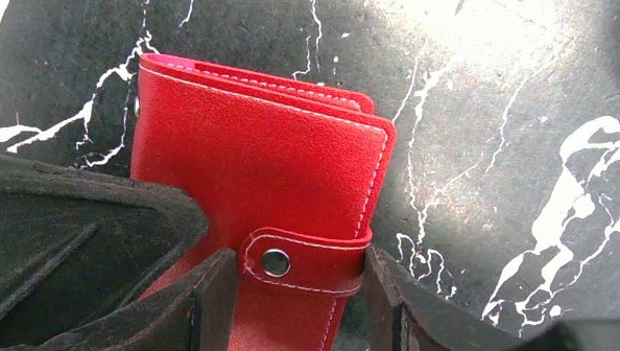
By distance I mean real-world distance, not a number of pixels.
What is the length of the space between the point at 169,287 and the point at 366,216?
2.50 inches

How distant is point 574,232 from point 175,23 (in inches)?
6.00

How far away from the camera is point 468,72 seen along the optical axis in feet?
0.470

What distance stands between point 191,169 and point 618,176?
14.1cm

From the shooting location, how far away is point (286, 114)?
0.431 ft

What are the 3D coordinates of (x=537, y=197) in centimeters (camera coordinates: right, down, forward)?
(7.9, 0.8, 15.5)

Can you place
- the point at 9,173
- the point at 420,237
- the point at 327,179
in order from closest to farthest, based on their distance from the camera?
the point at 9,173
the point at 327,179
the point at 420,237

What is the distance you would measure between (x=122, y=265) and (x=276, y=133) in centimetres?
5.6

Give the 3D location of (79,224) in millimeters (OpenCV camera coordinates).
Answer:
(-57, 12, 112)

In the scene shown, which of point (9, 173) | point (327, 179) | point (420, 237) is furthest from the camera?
point (420, 237)

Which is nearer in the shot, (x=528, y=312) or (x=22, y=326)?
(x=22, y=326)

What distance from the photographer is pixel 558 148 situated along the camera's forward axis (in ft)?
0.489

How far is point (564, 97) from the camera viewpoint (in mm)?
144

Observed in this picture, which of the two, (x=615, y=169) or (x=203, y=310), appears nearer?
(x=203, y=310)

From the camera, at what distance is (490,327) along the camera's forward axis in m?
0.079

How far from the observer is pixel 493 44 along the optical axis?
14.0 centimetres

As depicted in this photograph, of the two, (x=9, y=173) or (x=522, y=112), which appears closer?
(x=9, y=173)

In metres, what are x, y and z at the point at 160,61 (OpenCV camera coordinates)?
(-0.046, -0.035, 0.141)

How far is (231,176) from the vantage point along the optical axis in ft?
0.448

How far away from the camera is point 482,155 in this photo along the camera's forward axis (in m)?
0.151

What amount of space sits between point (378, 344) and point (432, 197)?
0.217 ft

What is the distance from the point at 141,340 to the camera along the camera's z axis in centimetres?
7.2

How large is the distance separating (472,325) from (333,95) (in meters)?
0.087
